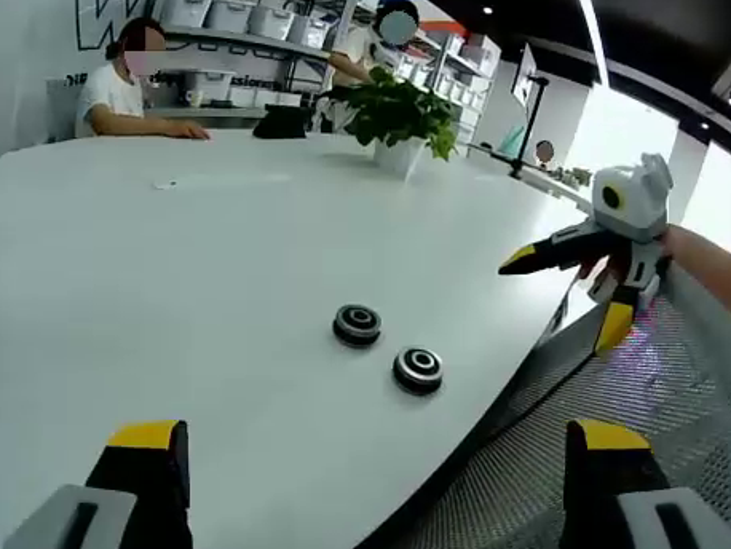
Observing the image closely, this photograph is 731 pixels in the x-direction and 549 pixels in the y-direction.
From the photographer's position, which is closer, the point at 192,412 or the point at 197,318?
the point at 192,412

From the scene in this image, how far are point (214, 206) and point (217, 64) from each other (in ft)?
8.566

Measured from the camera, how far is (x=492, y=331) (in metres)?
0.367

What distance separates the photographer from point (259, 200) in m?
0.557

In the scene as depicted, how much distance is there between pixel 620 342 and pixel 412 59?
3.962 m

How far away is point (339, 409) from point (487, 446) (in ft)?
0.399

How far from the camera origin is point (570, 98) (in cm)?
400.9

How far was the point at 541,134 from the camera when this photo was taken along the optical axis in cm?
441.0

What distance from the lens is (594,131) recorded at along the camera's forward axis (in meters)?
3.914

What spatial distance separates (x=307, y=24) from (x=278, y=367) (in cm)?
261.5

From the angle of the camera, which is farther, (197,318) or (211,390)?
(197,318)

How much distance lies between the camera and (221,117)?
2.246 meters

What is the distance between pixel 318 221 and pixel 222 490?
0.433 m

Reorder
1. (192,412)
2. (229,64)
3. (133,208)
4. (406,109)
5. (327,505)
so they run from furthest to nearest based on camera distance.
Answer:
1. (229,64)
2. (406,109)
3. (133,208)
4. (192,412)
5. (327,505)

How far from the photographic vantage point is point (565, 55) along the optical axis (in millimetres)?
3803

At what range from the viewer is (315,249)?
0.443 metres

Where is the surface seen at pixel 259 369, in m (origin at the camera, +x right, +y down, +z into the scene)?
(-0.084, 0.074, 0.248)

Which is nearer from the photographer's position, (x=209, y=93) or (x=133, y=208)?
(x=133, y=208)

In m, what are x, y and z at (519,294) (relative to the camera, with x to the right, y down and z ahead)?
(0.230, 0.030, 0.470)

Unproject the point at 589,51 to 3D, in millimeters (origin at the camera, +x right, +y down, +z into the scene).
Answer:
(3077, -3164, 3186)

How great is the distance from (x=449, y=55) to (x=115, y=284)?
420.3cm

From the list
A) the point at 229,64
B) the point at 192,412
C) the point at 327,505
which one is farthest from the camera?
the point at 229,64

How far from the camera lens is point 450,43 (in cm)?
321.1
